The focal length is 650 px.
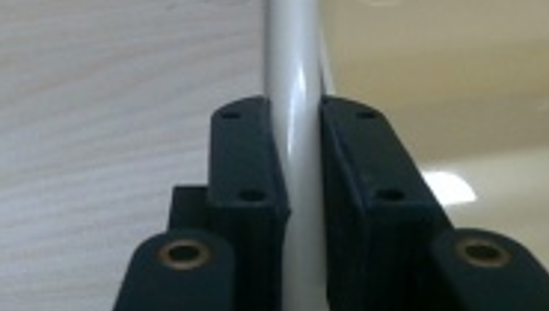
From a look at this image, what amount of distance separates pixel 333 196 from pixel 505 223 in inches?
8.05

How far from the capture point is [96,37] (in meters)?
0.286

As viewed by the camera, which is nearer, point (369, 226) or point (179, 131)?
point (369, 226)

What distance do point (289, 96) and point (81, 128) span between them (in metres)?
0.191

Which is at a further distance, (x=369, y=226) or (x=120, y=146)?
(x=120, y=146)

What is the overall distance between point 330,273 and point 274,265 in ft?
0.044

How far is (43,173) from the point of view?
26.5 centimetres

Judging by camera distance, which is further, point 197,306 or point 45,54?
point 45,54

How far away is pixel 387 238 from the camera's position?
7.7 cm

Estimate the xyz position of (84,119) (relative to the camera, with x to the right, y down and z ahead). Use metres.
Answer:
(-0.082, -0.015, 0.273)

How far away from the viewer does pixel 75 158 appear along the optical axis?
0.879 ft

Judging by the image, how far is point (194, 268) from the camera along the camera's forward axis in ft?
0.227

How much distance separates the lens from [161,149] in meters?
0.273

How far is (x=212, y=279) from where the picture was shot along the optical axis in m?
0.068

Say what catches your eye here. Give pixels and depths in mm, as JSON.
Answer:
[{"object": "thin white lip", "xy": [295, 48], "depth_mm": 105}]

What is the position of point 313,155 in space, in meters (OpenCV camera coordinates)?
(0.006, 0.000, 0.098)

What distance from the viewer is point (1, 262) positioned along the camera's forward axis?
9.95 inches

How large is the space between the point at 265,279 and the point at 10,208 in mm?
208
